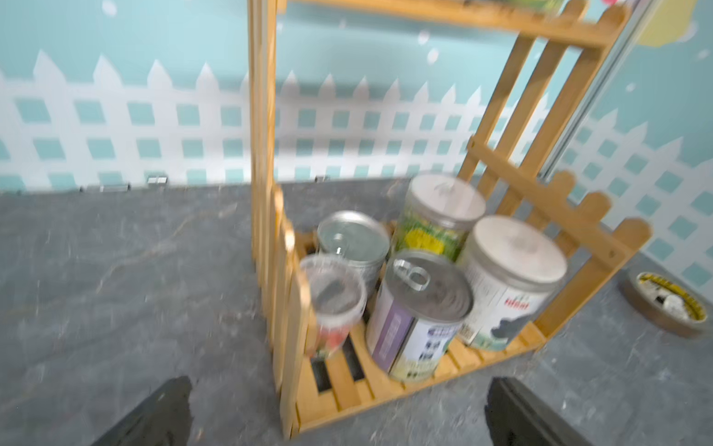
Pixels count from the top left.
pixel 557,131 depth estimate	0.321 metres
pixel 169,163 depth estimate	0.464 metres
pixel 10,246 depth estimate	0.314 metres
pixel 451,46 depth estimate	0.532 metres
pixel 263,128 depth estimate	0.210 metres
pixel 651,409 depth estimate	0.339 metres
